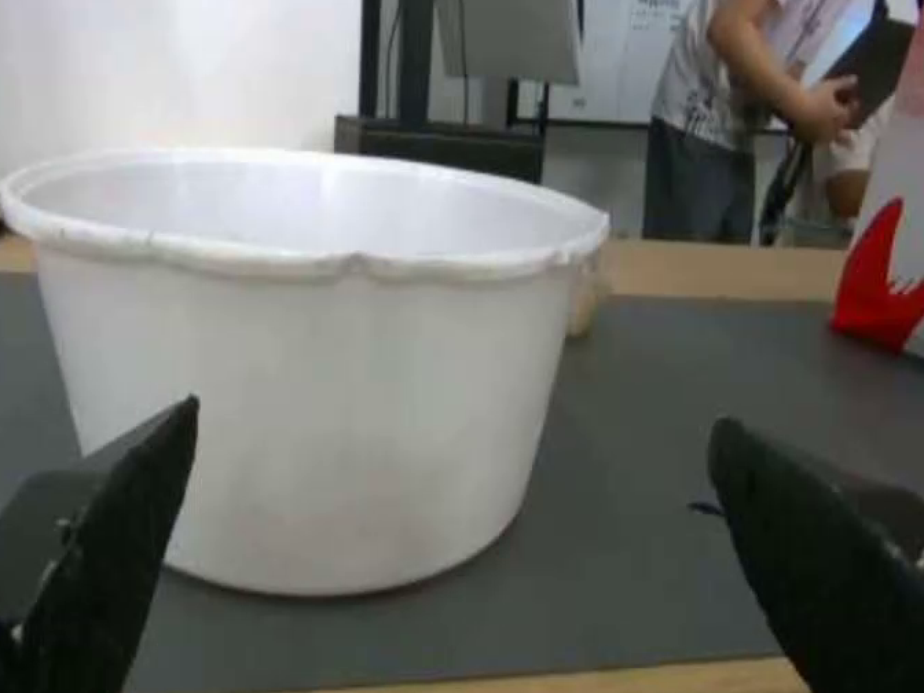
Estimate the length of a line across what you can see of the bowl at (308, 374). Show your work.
True span ~ 17.2 cm
Edge pixels: (56, 355), (551, 393)
Span in the image = sqrt((551 - 56)**2 + (393 - 355)**2) = 496 px
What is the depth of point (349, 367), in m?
0.191
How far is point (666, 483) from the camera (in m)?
0.313
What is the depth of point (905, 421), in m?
0.387
